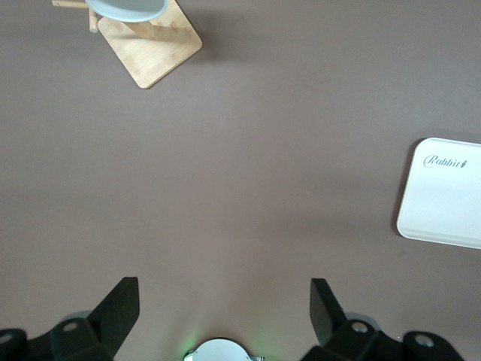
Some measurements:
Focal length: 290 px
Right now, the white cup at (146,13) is 38 centimeters from the gripper tips.
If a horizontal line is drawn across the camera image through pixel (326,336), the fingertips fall above it.
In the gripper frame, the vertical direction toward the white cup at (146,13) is up.
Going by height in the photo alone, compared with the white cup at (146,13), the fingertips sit lower.
